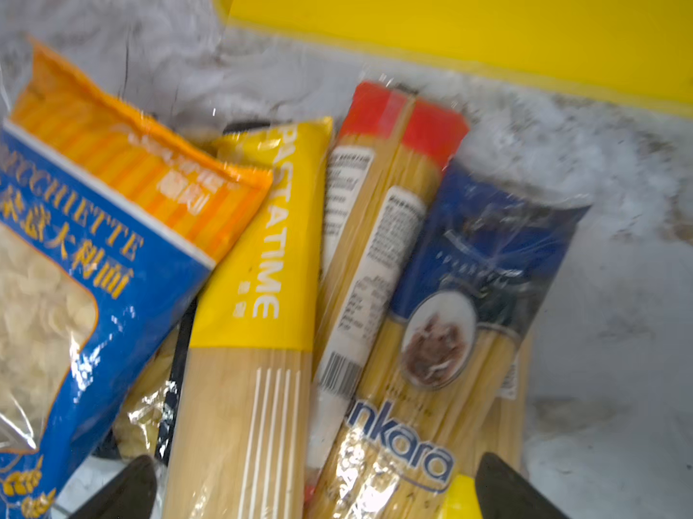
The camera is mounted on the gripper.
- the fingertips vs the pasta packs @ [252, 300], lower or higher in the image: lower
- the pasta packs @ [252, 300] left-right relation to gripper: left
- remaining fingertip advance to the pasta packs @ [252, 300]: 4.0 inches
